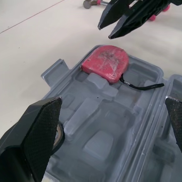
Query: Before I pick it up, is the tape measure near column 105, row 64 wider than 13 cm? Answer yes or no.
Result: no
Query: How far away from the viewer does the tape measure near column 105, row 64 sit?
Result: The camera is 224 mm from the tape measure near column 105, row 64.
